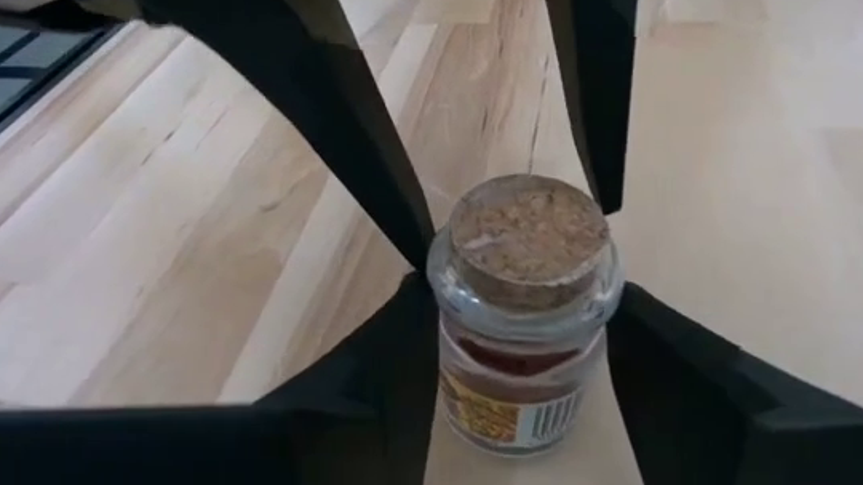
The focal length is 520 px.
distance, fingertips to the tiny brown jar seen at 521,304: 20 mm
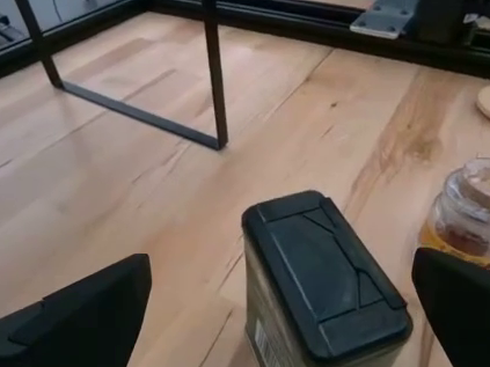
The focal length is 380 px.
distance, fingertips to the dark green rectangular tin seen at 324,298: 15 mm
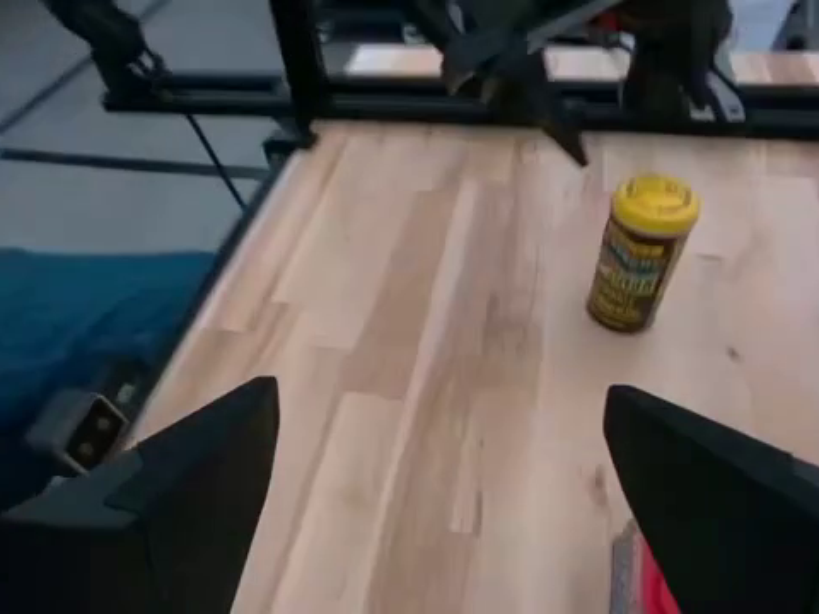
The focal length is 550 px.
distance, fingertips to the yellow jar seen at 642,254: 280 mm
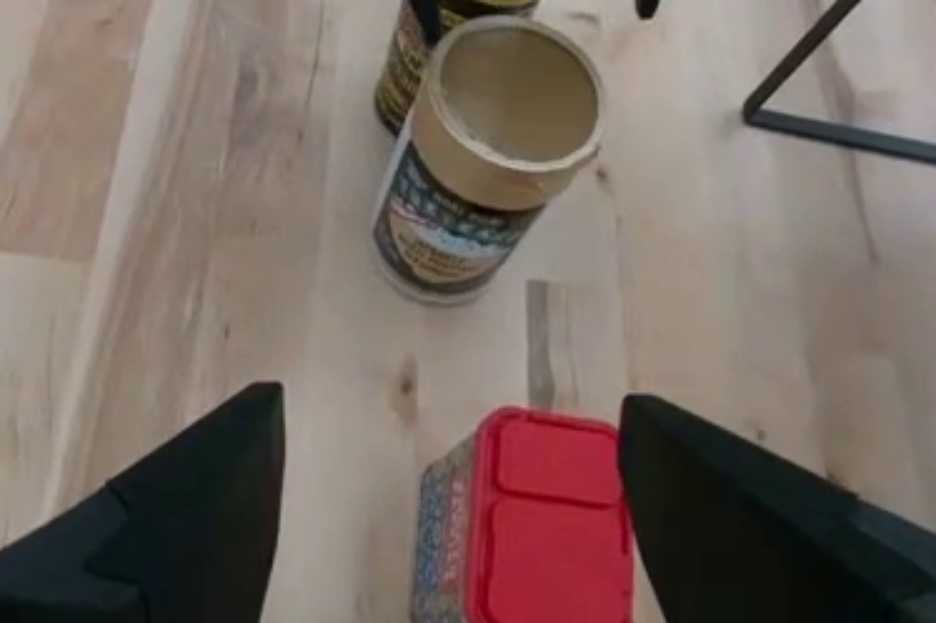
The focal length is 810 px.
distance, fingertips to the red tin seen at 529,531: 131 mm
